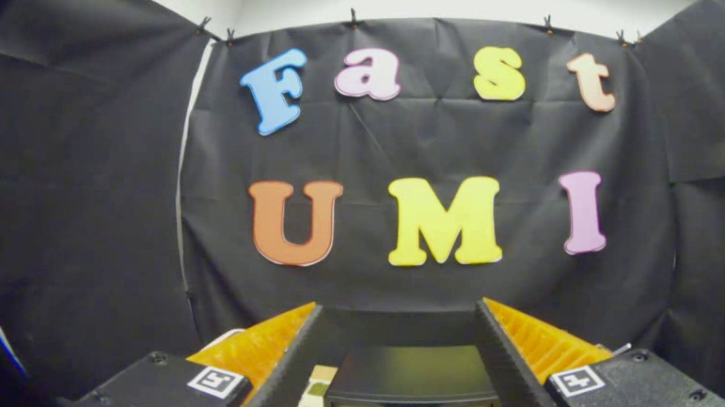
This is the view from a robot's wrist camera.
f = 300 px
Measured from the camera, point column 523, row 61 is 91.8 cm away.
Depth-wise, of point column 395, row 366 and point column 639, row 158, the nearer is point column 395, row 366.
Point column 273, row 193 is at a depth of 98.1 cm.
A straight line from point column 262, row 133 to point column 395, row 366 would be 91.4 cm long.
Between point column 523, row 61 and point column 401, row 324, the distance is 117.1 cm.
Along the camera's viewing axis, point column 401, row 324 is 87.2 cm out.
